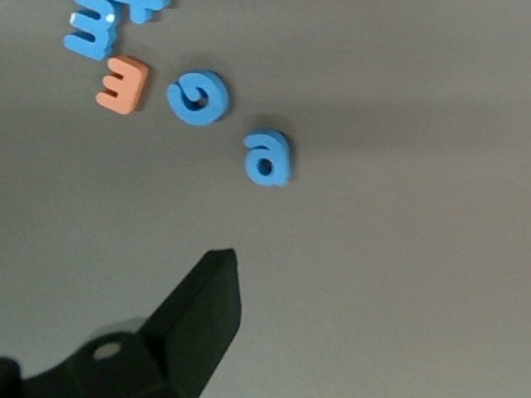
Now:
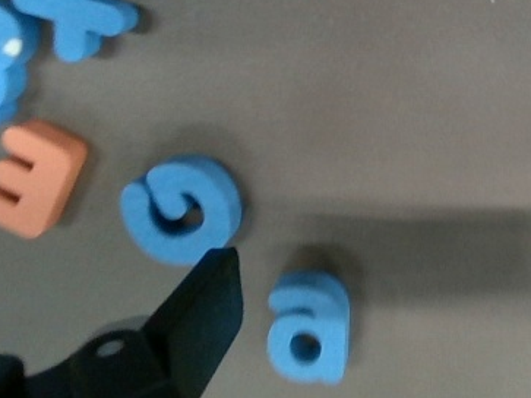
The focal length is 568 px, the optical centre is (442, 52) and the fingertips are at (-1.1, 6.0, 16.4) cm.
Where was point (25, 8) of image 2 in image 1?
out of view
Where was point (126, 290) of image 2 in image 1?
[172, 141]
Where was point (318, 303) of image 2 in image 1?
[270, 143]
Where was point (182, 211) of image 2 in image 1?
[197, 97]
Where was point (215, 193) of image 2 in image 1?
[214, 87]
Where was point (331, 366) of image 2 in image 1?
[279, 175]
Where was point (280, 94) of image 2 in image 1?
[242, 36]
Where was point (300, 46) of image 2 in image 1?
[250, 11]
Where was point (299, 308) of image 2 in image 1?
[260, 145]
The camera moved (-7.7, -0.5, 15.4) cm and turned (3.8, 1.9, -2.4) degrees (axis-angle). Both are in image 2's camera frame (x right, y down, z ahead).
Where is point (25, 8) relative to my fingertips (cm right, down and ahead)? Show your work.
In image 1: out of view, so can't triangulate
Depth ≈ 15.0 cm
Right of the camera = (x - centre x) × depth / focal length = (25 - 442) × 15.0 / 568 = -11.0 cm
Down from the camera = (y - centre y) × depth / focal length = (8 - 52) × 15.0 / 568 = -1.2 cm
Offset = (right, down, depth) - fingertips = (-11.0, -1.2, 15.0) - (-1.1, 6.0, 16.4) = (-9.9, -7.2, -1.4) cm
Would closing now pinch that exact spot? no
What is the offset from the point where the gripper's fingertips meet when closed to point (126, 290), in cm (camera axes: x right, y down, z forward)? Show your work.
In image 1: (172, 141)
Lens distortion: small
Corrected for the turn = (172, 141) rotated by (-3.8, -1.9, 2.4) degrees = (141, 170)
Disparity in y = 170 - 290 = -120 px
Pixels from centre = 170 - 52 = 118 px
Depth = (focal length × move down - pixels from centre × move ahead) / disparity = (568 × (-0.5) - 118 × 15.4) / (-120) = (-284 - 1817.2) / (-120) = -2101.2 / (-120) = 17.5 cm
Right of the camera = (x - centre x) × depth / focal length = (126 - 442) × 17.5 / 568 = -9.7 cm
Down from the camera = (y - centre y) × depth / focal length = (290 - 52) × 17.5 / 568 = 7.3 cm
Offset = (right, down, depth) - fingertips = (-9.7, 7.3, 17.5) - (-1.1, 6.0, 16.4) = (-8.6, 1.3, 1.1) cm
Would closing now pinch that exact spot? no
